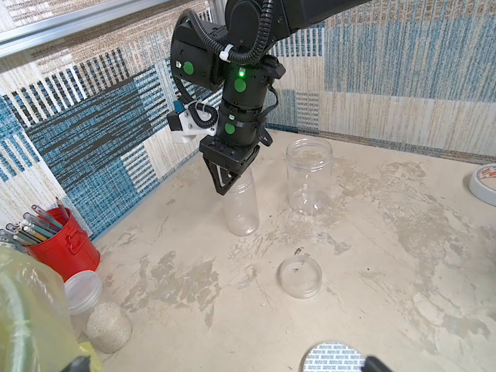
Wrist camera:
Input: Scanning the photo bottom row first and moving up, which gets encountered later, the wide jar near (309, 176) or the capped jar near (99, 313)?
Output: The wide jar.
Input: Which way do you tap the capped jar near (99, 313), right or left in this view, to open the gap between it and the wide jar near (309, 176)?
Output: Left.
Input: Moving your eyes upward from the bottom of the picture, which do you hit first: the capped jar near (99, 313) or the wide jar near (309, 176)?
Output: The capped jar.
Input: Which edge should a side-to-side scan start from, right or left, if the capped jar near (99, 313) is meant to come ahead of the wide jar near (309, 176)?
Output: Left.
